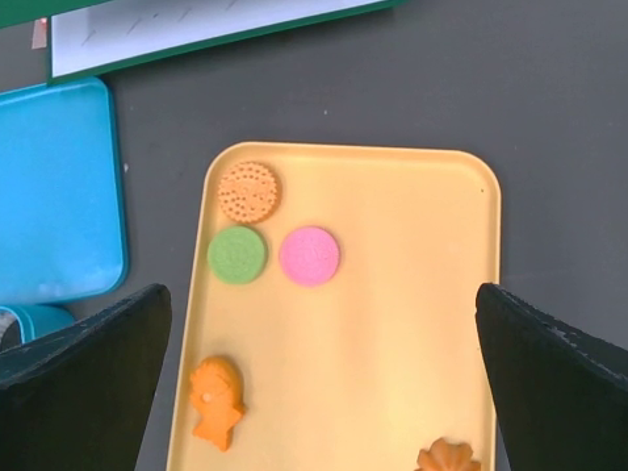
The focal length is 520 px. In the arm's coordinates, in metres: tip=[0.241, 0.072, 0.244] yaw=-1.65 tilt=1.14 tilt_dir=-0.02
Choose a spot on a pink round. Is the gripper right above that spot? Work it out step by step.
Pink round: at (310, 254)
Where the gripper would land: (364, 336)
Gap right in the image: about -0.038 m
Gap up in the image: about 0.059 m
Image right, in the arm's axes = (cos(yaw), sin(yaw)) = (cos(-1.65), sin(-1.65)) = (-0.079, -0.997)
Image up, in the arm's axes = (-sin(yaw), cos(yaw)) = (0.997, -0.079)
Move = gap right * image right + gap up * image up = -0.038 * (-0.079, -0.997) + 0.059 * (0.997, -0.079) = (0.062, 0.033) m
New position = tip + move = (0.241, 0.072) + (0.062, 0.033) = (0.303, 0.105) m
Distance to move = sqrt(0.062^2 + 0.033^2) = 0.070 m
Lined up (within 0.02 m)? 0.070 >= 0.02, so no
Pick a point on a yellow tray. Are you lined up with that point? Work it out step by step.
Yellow tray: at (359, 365)
Where the gripper would land: (364, 336)
Gap right in the image: about -0.003 m
Gap up in the image: about -0.020 m
Image right, in the arm's axes = (cos(yaw), sin(yaw)) = (cos(-1.65), sin(-1.65)) = (-0.079, -0.997)
Image up, in the arm's axes = (-sin(yaw), cos(yaw)) = (0.997, -0.079)
Move = gap right * image right + gap up * image up = -0.003 * (-0.079, -0.997) + (-0.020) * (0.997, -0.079) = (-0.020, 0.005) m
New position = tip + move = (0.241, 0.072) + (-0.020, 0.005) = (0.221, 0.077) m
Distance to move = sqrt((-0.020)^2 + 0.005^2) = 0.021 m
Lined up (within 0.02 m)? 0.021 >= 0.02, so no
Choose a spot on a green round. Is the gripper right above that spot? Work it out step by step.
Green round: at (237, 254)
Where the gripper would land: (364, 336)
Gap right in the image: about -0.093 m
Gap up in the image: about 0.059 m
Image right, in the arm's axes = (cos(yaw), sin(yaw)) = (cos(-1.65), sin(-1.65)) = (-0.079, -0.997)
Image up, in the arm's axes = (-sin(yaw), cos(yaw)) = (0.997, -0.079)
Move = gap right * image right + gap up * image up = -0.093 * (-0.079, -0.997) + 0.059 * (0.997, -0.079) = (0.066, 0.088) m
New position = tip + move = (0.241, 0.072) + (0.066, 0.088) = (0.307, 0.160) m
Distance to move = sqrt(0.066^2 + 0.088^2) = 0.110 m
Lined up (within 0.02 m)? 0.110 >= 0.02, so no
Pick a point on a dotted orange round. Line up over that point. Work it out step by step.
Dotted orange round: at (248, 187)
Where the gripper would land: (364, 336)
Gap right in the image: about -0.085 m
Gap up in the image: about 0.110 m
Image right, in the arm's axes = (cos(yaw), sin(yaw)) = (cos(-1.65), sin(-1.65)) = (-0.079, -0.997)
Image up, in the arm's axes = (-sin(yaw), cos(yaw)) = (0.997, -0.079)
Move = gap right * image right + gap up * image up = -0.085 * (-0.079, -0.997) + 0.110 * (0.997, -0.079) = (0.116, 0.076) m
New position = tip + move = (0.241, 0.072) + (0.116, 0.076) = (0.357, 0.148) m
Distance to move = sqrt(0.116^2 + 0.076^2) = 0.139 m
Already lined up (within 0.02 m)? 0.139 >= 0.02, so no
